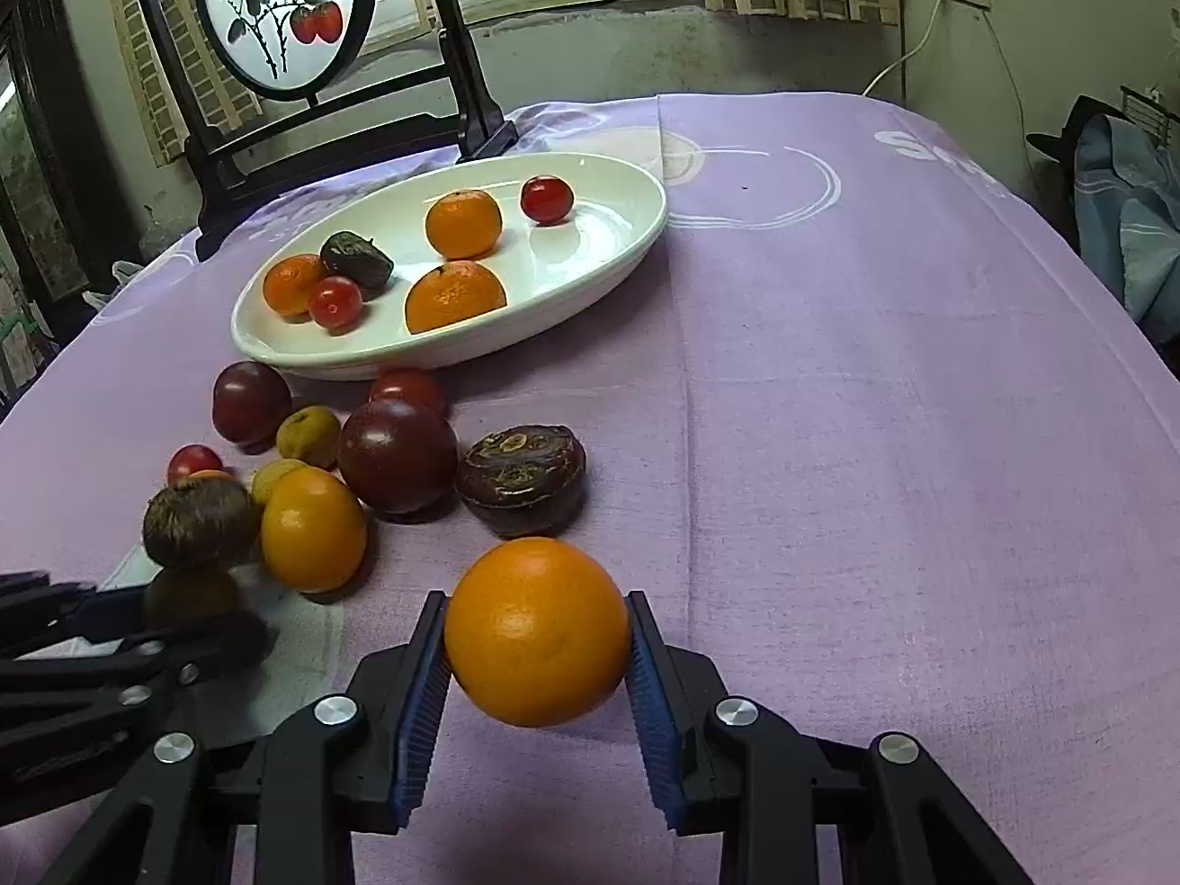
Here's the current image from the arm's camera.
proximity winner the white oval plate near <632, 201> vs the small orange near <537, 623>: The small orange
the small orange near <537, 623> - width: 4 cm
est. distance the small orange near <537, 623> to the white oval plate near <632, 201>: 28 cm
